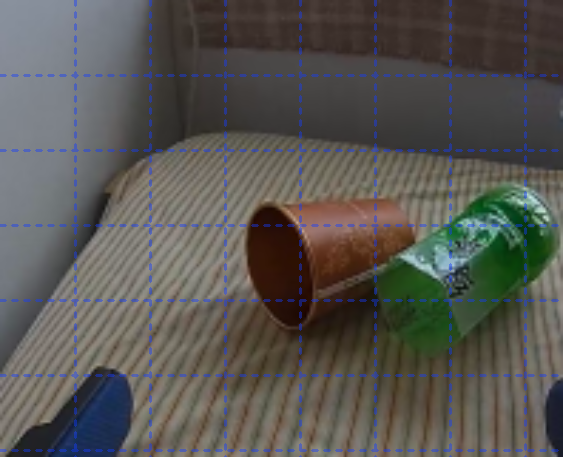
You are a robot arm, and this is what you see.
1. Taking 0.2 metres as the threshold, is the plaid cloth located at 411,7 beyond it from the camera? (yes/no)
Yes
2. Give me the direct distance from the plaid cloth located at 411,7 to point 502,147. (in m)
0.193 metres
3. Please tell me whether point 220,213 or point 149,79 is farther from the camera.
Point 149,79
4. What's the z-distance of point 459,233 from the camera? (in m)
0.269 metres
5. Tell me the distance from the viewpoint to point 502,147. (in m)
0.537 metres
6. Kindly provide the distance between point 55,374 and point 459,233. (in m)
0.249 metres
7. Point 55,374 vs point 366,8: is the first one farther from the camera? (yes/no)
No
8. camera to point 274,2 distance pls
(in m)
0.516 metres
